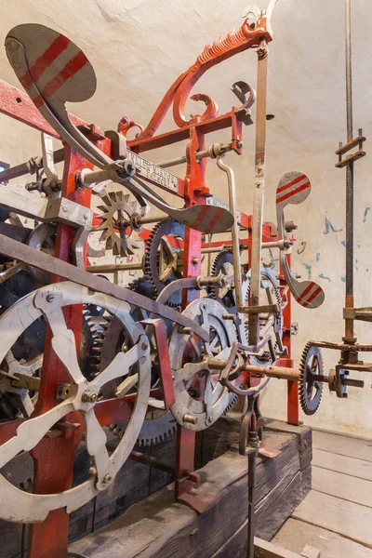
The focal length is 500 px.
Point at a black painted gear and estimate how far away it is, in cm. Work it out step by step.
Pixel: (164, 258)
Edges: (164, 220), (166, 303)
Size in the image = √((166 - 164)² + (303 - 220)²) = 83 px
Actual size ≈ 24.3 cm
Depth = focal length · actual size / size in the image = 500 · 24.3 / 83 = 146.4 cm
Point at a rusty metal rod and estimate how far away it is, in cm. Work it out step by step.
Pixel: (197, 156)
Edges: (158, 166), (232, 146)
Size in the image = √((232 - 158)² + (166 - 146)²) = 77 px
Actual size ≈ 22.0 cm
Depth = focal length · actual size / size in the image = 500 · 22.0 / 77 = 142.9 cm
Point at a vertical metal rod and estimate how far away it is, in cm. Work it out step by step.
Pixel: (259, 189)
Edges: (254, 342), (262, 41)
Size in the image = √((262 - 254)² + (342 - 41)²) = 301 px
Actual size ≈ 79.1 cm
Depth = focal length · actual size / size in the image = 500 · 79.1 / 301 = 131.4 cm
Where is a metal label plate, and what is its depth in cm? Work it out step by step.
Pixel: (153, 172)
Edges: (126, 155), (178, 188)
Size in the image = √((178 - 126)² + (188 - 155)²) = 62 px
Actual size ≈ 16.0 cm
Depth = focal length · actual size / size in the image = 500 · 16.0 / 62 = 129.0 cm
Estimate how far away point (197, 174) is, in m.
1.514
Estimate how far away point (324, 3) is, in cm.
192.2
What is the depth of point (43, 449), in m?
1.020
